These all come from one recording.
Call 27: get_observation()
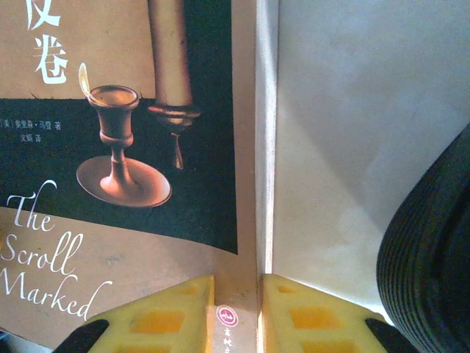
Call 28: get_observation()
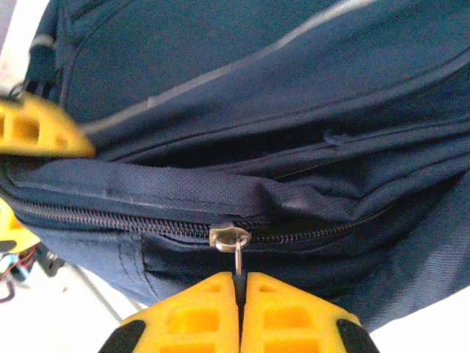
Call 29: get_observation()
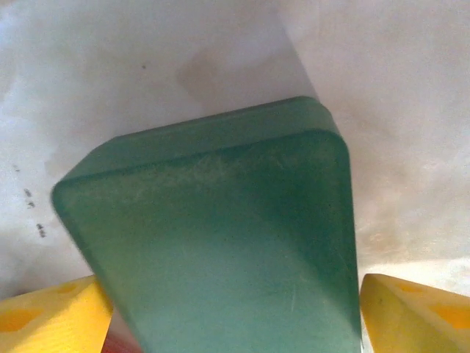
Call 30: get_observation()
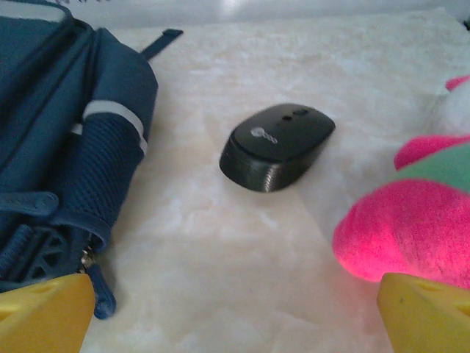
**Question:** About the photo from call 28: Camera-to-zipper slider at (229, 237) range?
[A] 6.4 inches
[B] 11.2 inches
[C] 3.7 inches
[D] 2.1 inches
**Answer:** C

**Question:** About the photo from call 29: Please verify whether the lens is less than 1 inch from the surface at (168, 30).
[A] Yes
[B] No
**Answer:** B

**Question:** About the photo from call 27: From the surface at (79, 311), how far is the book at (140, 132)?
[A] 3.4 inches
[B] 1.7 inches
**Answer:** A

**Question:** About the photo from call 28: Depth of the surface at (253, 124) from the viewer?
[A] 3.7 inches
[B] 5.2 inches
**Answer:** B

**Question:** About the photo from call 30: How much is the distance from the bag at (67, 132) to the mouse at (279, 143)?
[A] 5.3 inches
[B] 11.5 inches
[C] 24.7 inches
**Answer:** A

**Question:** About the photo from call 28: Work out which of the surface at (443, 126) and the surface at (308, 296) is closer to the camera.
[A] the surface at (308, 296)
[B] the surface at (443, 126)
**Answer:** A

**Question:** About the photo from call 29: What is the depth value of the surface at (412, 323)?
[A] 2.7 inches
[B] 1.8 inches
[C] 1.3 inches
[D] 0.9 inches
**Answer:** A

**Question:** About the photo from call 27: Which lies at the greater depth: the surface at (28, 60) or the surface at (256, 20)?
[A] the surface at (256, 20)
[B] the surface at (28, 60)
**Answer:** B

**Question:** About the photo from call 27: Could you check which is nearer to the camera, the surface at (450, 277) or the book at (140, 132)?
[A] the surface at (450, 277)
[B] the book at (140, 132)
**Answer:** A

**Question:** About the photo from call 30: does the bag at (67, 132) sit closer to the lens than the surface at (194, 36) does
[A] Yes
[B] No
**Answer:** A

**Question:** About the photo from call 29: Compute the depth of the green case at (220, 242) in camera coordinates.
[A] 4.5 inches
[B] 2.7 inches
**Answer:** B

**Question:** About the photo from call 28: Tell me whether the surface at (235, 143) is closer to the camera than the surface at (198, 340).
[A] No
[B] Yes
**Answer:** A

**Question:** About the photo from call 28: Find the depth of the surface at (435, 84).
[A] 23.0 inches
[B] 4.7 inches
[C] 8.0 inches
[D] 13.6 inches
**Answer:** B

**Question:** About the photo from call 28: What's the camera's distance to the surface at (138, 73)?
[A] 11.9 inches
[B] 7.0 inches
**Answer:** B

